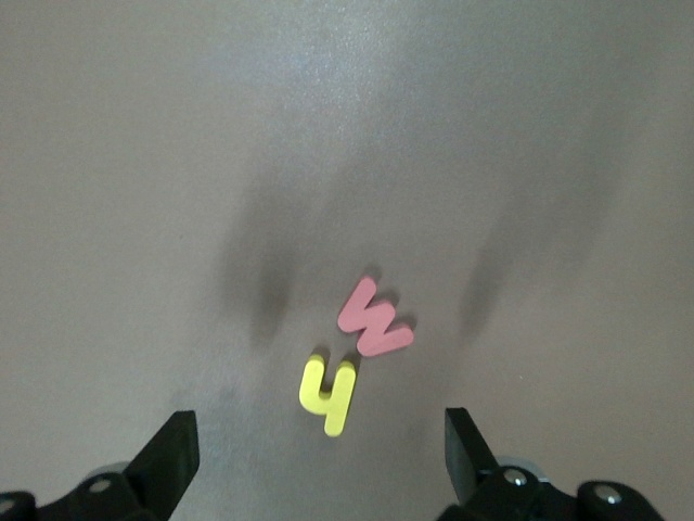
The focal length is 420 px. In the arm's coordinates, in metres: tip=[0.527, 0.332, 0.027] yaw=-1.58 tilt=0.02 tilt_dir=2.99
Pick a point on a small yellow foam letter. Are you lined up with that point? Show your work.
Small yellow foam letter: pixel (331, 404)
Going straight down, the gripper lands at: (324, 387)
Offset right in the image ≈ 0.003 m
Offset up in the image ≈ -0.008 m
Image right, in the arm's axes = (cos(yaw), sin(yaw)) = (cos(-1.58), sin(-1.58)) = (-0.009, -1.000)
Image up, in the arm's axes = (-sin(yaw), cos(yaw)) = (1.000, -0.009)
Move = offset right × image right + offset up × image up = 0.003 × (-0.009, -1.000) + (-0.008) × (1.000, -0.009) = (-0.008, -0.003) m
New position = tip + move = (0.527, 0.332) + (-0.008, -0.003) = (0.519, 0.329) m
Distance to move = √((-0.008)² + (-0.003)²) = 0.009 m
Lined up (within 0.02 m)? 0.009 < 0.02, so yes
